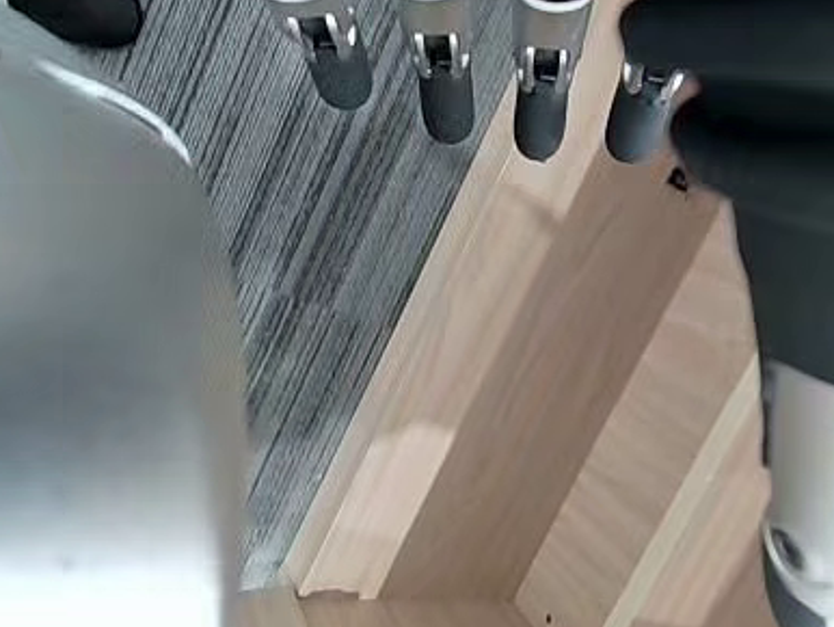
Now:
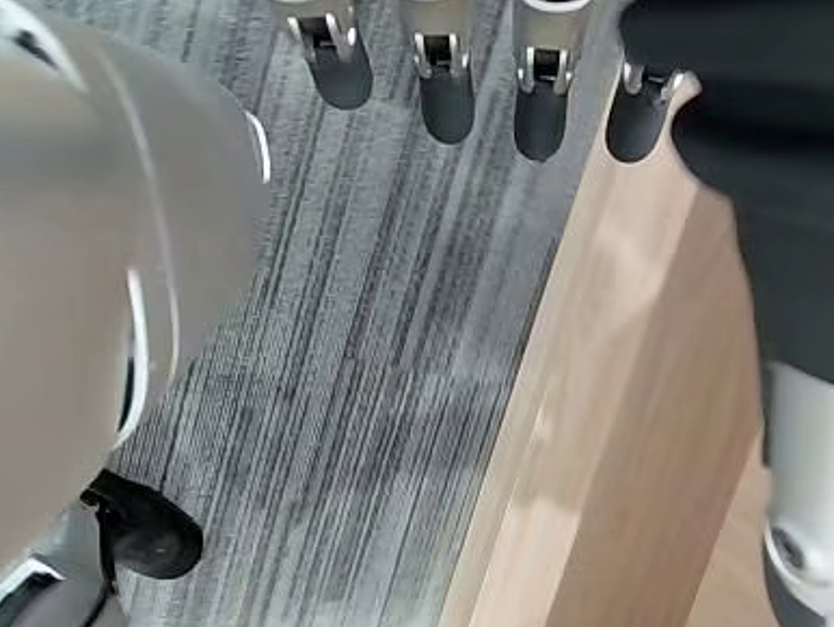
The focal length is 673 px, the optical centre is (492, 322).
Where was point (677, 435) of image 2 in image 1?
[543, 396]
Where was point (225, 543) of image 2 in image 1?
hidden
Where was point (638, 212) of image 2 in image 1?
[532, 178]
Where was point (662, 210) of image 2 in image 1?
[555, 180]
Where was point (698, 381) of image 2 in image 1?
[569, 348]
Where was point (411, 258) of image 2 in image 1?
[304, 186]
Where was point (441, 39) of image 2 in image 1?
on the gripper
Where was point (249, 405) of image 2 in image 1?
hidden
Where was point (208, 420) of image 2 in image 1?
hidden
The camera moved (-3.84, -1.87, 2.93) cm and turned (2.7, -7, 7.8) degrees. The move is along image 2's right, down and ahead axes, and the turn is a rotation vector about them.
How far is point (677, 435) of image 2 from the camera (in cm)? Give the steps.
Match in image 1: (543, 396)
Lens distortion: small
With the camera's turn undone = (543, 396) rotated by (-2.7, 7, -7.8) degrees = (639, 416)
Parallax in x = 639 - 677 = -38 px
Pixels from centre = 639 - 492 = 147 px
Depth = (focal length * move right - pixels from centre * move ahead) / parallax = (673 * (-3.84) - 147 * 2.93) / (-38) = (-2584.32 - 430.71) / (-38) = -3015.03 / (-38) = 79.3 cm
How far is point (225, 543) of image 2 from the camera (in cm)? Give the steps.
Match in image 1: hidden, so can't triangulate
Depth by eye ≈ 66.7 cm
